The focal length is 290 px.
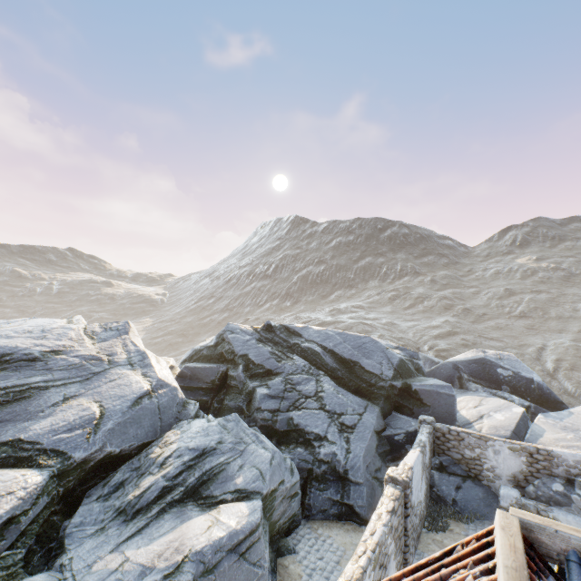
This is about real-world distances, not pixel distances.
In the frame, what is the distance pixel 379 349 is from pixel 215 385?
419 inches

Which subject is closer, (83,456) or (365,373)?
(83,456)

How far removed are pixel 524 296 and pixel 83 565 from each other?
73024 millimetres

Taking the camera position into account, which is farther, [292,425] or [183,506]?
[292,425]

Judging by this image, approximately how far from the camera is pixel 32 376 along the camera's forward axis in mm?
11984

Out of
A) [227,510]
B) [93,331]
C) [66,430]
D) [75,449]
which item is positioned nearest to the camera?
[227,510]

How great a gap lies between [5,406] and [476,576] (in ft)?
48.6

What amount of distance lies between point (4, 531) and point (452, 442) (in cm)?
1590

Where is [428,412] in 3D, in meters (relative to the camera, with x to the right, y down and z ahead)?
(7.61, 6.76, 16.08)

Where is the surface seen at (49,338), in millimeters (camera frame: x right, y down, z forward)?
(-11849, 2343, 14281)

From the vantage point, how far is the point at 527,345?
4066 cm

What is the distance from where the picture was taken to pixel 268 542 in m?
9.13

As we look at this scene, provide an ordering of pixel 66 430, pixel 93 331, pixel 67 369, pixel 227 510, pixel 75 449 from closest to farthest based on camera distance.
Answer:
pixel 227 510, pixel 75 449, pixel 66 430, pixel 67 369, pixel 93 331

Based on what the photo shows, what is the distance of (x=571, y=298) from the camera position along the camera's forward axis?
54.6m

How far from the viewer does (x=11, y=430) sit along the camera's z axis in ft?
32.1

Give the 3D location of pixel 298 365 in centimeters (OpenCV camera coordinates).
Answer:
(45, 438, 1700)

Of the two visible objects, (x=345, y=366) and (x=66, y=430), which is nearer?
(x=66, y=430)

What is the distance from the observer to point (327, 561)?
31.5 ft

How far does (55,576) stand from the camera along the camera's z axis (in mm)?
7270

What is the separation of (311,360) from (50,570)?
13.2m

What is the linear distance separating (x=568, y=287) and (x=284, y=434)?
74.2 metres

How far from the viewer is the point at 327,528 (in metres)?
11.1

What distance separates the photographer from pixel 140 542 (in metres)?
7.87
